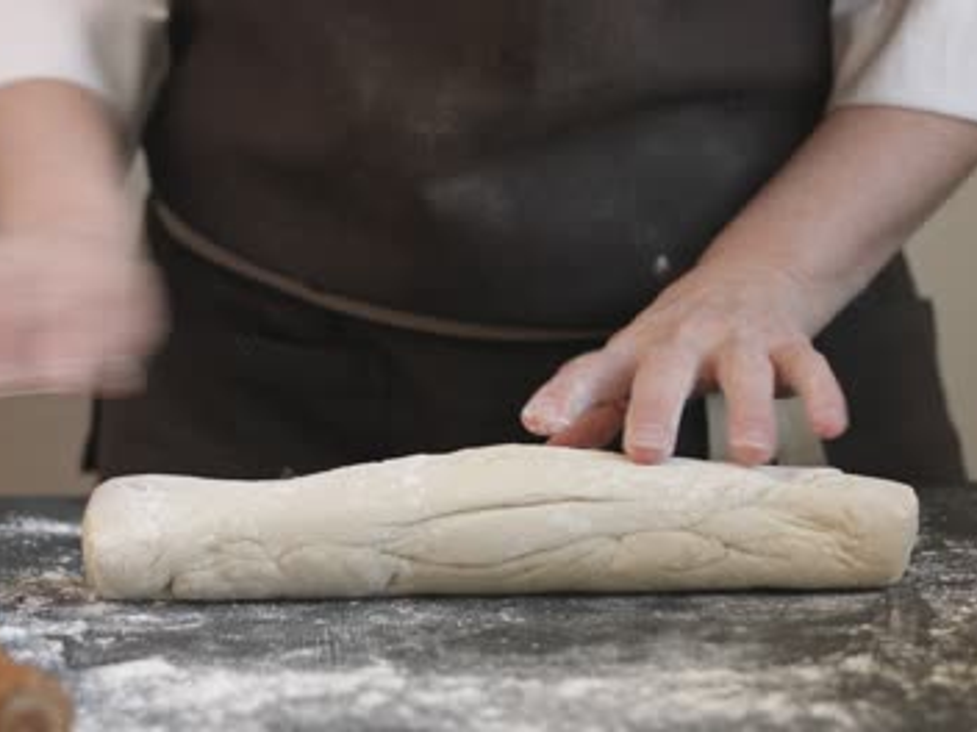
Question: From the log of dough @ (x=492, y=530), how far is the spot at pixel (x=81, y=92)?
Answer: 1.7 ft.

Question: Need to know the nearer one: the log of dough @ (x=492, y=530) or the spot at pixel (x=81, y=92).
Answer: The log of dough @ (x=492, y=530).

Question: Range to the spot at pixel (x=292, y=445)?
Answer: 6.1 ft.

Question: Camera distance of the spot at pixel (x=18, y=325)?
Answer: 4.6 ft.

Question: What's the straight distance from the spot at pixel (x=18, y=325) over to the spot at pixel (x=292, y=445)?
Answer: 1.5 ft.

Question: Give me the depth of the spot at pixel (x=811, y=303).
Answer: 5.7 ft.

